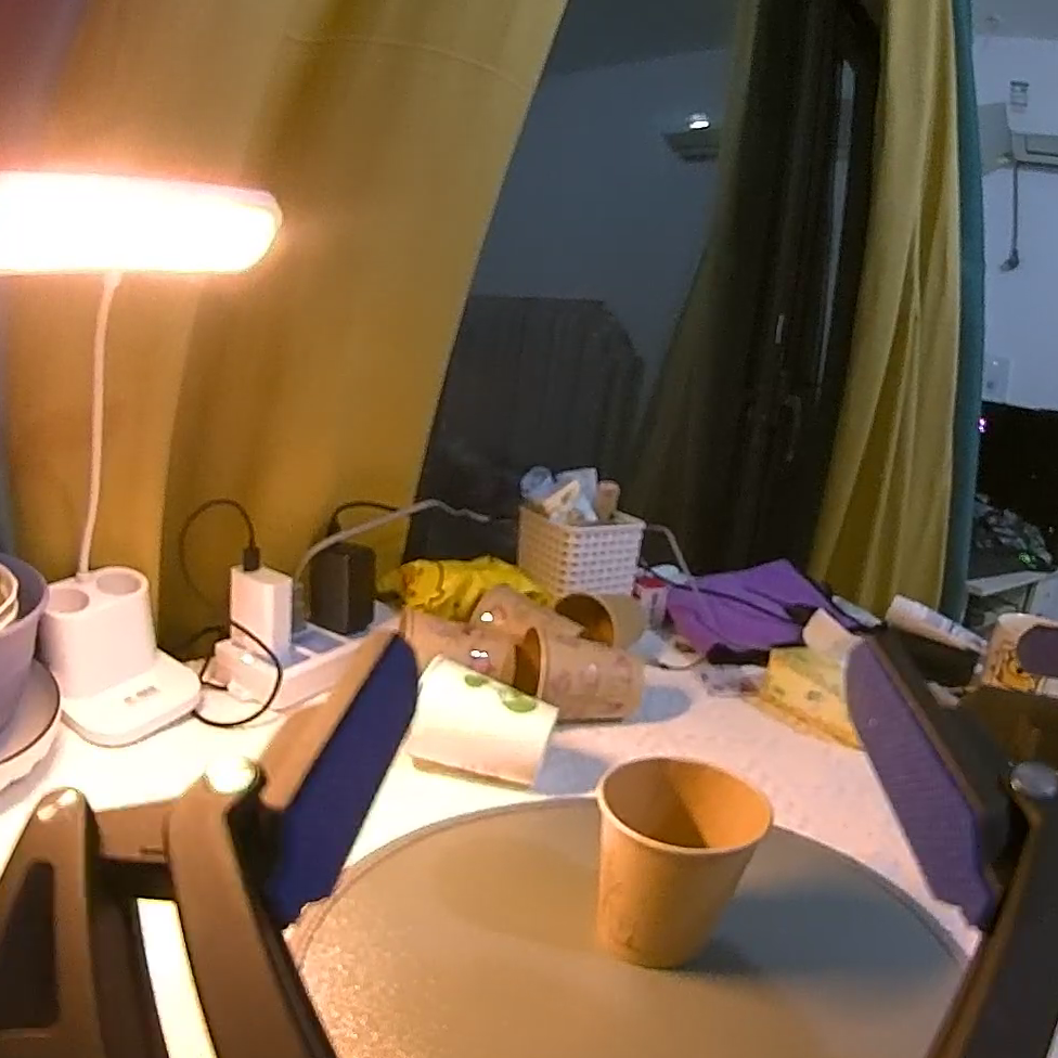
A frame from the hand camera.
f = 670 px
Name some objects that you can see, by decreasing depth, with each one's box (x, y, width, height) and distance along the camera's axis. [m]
- purple cloth: [668, 559, 178, 95]; 0.704 m
- white plastic basket: [517, 506, 129, 91]; 0.618 m
- brown paper cup: [555, 593, 93, 57]; 0.562 m
- yellow plastic bag: [378, 556, 174, 65]; 0.543 m
- brown paper cup: [472, 584, 108, 57]; 0.524 m
- brown paper cup: [399, 609, 118, 75]; 0.461 m
- brown paper cup: [513, 627, 131, 96]; 0.450 m
- white power strip: [215, 604, 178, 105]; 0.431 m
- brown paper cup: [596, 758, 177, 210]; 0.281 m

